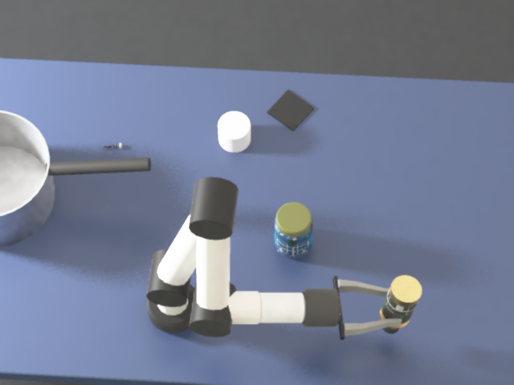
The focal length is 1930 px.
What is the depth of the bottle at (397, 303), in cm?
286.4
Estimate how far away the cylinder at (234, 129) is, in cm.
328.1
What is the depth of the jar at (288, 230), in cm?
313.0
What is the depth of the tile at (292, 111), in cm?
337.8
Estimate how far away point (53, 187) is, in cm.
322.7
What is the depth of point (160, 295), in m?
3.020
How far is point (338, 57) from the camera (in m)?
4.188
